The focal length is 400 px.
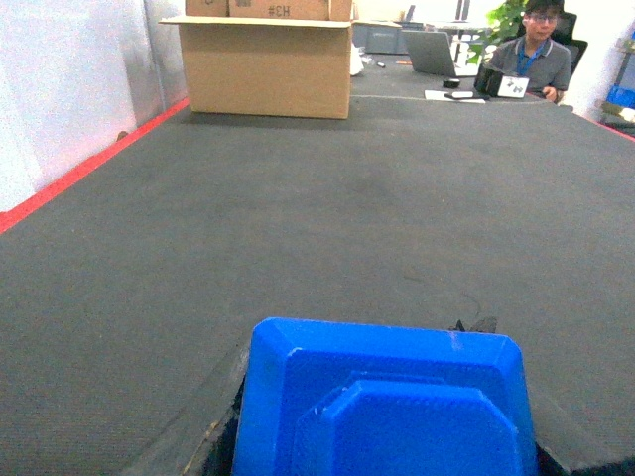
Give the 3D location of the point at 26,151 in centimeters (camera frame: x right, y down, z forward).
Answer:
(-51.3, -16.6, 68.2)

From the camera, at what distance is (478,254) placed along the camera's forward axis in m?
0.547

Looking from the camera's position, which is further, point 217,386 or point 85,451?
point 85,451

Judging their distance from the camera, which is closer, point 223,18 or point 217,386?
point 217,386

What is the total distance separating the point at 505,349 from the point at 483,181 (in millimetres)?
782

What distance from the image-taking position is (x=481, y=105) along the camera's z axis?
141.7 cm

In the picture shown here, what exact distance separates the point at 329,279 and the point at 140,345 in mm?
218

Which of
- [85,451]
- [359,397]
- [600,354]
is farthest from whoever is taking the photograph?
[600,354]

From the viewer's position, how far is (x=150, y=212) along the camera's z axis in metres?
0.633

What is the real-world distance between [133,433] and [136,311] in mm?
149

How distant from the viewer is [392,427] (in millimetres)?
60

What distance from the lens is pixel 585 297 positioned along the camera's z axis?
1.546 ft

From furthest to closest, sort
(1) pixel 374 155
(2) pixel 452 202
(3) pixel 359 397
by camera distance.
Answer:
1. (1) pixel 374 155
2. (2) pixel 452 202
3. (3) pixel 359 397

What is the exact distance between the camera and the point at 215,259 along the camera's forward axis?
1.712 feet

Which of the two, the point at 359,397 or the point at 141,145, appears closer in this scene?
the point at 359,397

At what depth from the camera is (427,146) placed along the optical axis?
97.6cm

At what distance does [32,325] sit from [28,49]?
53.3 centimetres

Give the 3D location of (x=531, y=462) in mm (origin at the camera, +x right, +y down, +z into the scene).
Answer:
(32, 34, 63)

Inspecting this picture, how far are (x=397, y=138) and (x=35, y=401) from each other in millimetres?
901

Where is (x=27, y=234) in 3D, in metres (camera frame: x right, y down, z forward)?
(-0.423, -0.019, 0.563)

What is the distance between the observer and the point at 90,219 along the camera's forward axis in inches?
23.90

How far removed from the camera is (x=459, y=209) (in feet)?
2.196
